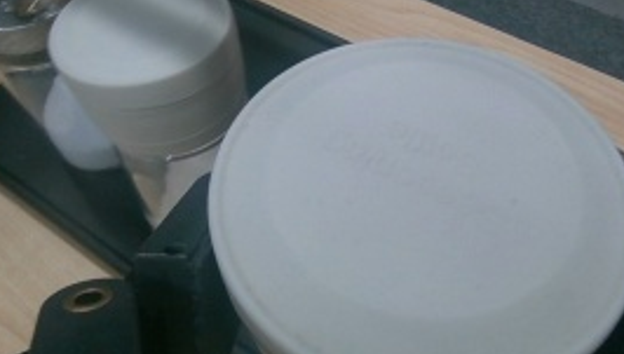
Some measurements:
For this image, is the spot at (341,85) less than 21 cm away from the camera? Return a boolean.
true

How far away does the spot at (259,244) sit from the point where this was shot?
7.1 cm or so.

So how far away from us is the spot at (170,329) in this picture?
7.7 cm, roughly.

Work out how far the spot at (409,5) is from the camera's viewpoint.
The spot at (409,5) sits about 39.6 cm away.

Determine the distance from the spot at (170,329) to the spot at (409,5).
36.9 cm or so.

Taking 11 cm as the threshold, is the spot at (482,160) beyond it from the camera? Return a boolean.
false

